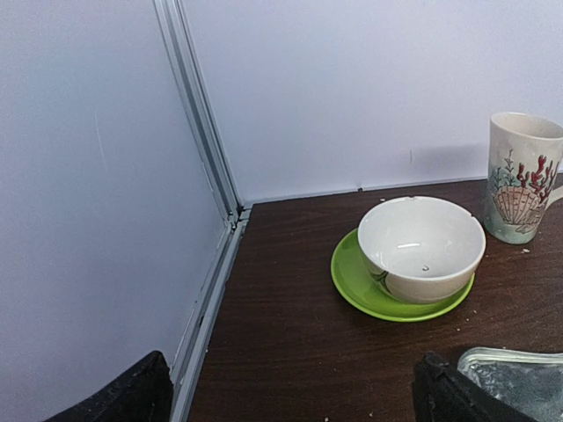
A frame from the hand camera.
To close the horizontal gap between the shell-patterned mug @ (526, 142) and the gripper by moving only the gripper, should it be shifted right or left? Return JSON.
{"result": "right"}
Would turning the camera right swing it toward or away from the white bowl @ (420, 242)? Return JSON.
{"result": "toward"}
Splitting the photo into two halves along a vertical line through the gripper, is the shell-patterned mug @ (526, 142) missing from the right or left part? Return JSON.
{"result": "left"}
